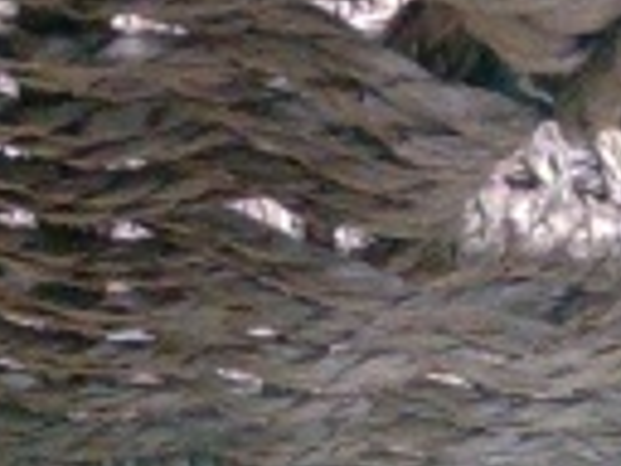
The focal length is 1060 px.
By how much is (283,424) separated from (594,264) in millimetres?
46

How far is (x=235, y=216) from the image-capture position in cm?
8.8

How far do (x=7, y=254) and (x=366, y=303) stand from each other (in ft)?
0.106

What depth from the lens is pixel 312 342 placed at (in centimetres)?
10.4

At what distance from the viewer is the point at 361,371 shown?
0.355ft

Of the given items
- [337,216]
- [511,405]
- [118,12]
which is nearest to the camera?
[118,12]

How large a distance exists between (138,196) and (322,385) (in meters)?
0.039

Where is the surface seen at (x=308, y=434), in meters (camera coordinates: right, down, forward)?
(-0.001, 0.025, 0.133)

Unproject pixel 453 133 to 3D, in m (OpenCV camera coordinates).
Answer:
(0.010, -0.007, 0.077)

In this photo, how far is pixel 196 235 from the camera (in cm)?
8.9

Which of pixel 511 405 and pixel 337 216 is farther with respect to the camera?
pixel 511 405

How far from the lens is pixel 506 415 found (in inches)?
4.71

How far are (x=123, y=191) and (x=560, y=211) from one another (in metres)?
0.041

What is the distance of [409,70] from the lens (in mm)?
73

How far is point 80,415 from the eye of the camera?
125 millimetres

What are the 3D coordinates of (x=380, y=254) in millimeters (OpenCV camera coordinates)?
(6, 2, 94)

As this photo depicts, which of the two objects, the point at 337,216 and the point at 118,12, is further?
the point at 337,216

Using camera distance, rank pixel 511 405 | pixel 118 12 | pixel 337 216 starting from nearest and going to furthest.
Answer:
1. pixel 118 12
2. pixel 337 216
3. pixel 511 405

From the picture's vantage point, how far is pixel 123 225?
0.291ft

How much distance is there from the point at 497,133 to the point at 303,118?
1.6cm

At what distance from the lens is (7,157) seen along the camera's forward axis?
0.262ft

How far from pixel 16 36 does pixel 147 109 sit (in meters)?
0.011
